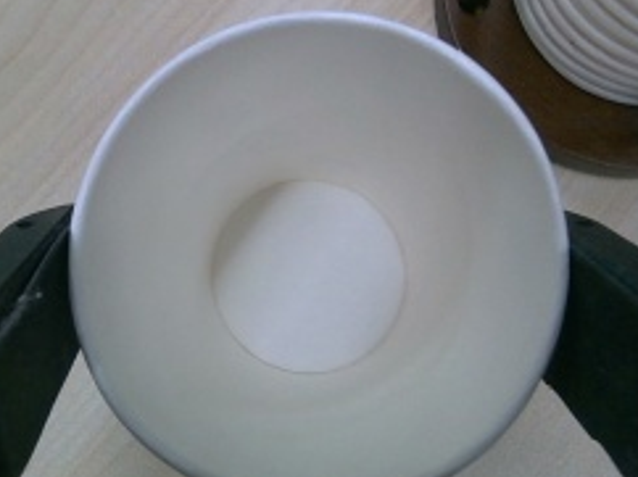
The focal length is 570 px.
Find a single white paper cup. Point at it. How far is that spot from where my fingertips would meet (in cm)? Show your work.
Where the fingertips would meet: pixel (289, 238), depth ~ 11.4 cm
Single white paper cup: pixel (315, 267), depth ~ 11.5 cm
Forward = object depth - fingertip depth = 11.5 - 11.4 = 0.1 cm
Right of the fingertips ~ 0.5 cm
Down from the fingertips ~ 0.6 cm
Total distance = sqrt(forward**2 + right**2 + down**2) = sqrt(0.1**2 + 0.5**2 + 0.6**2) = 0.8 cm
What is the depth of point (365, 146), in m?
0.102
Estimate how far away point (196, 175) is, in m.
0.099
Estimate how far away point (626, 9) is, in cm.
12.6
